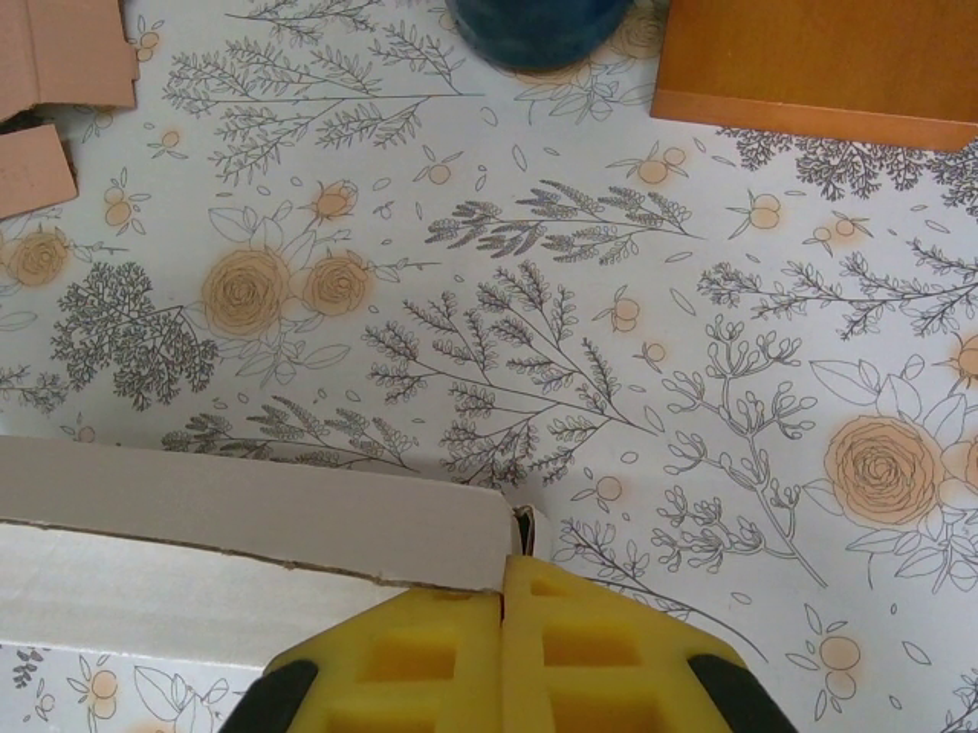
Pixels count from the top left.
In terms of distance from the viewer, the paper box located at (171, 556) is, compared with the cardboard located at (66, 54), closer.
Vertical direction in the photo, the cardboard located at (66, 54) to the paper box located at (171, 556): down.
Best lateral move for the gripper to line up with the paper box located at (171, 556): left.
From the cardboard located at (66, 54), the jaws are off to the right as seen in the photo.
